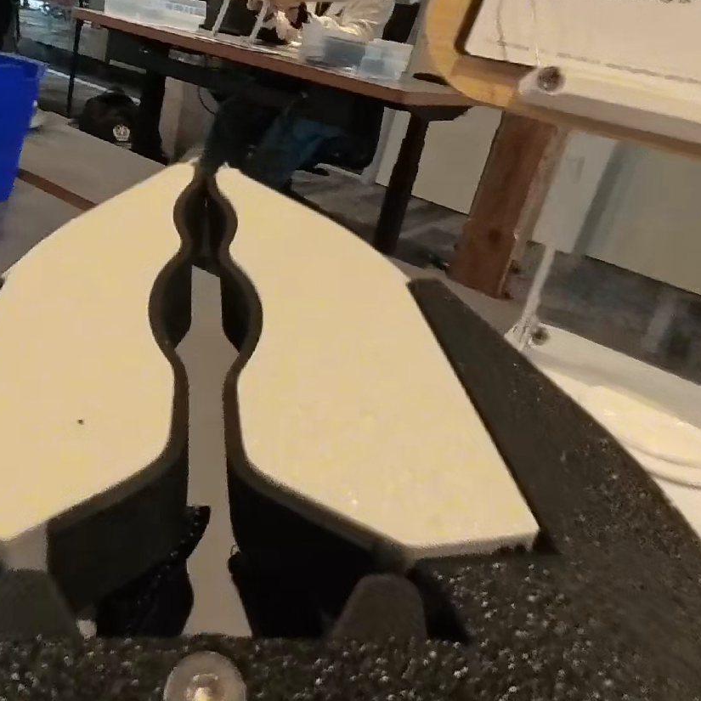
Query: i need the depth for the point at 616,607
Result: 6.9 centimeters
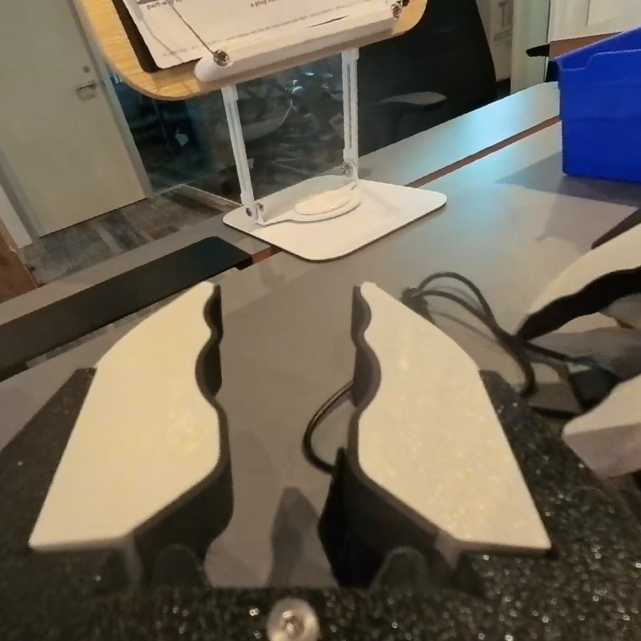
Query: i need the depth for the black strip near 102,305
Result: 39.9 centimeters
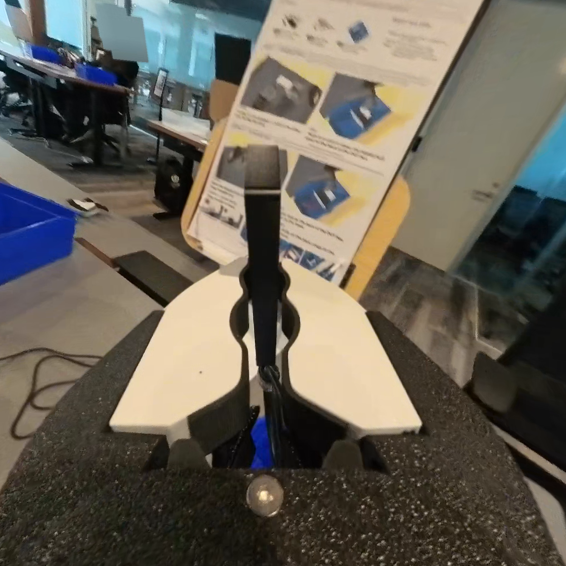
Query: i need the depth for the point at 68,87
Result: 276.2 centimeters
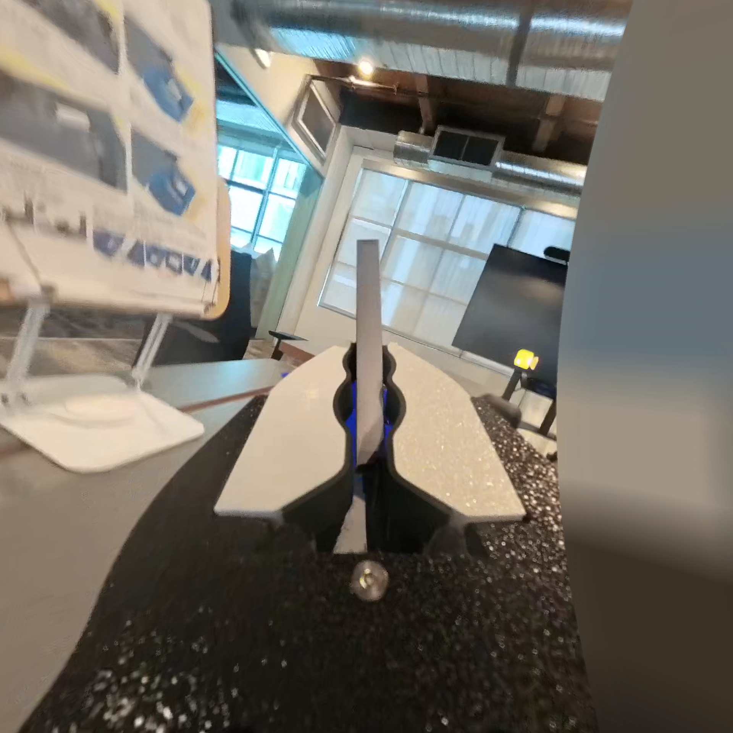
Query: i need the depth for the slim grey USB hub near 369,309
Result: 12.2 centimeters
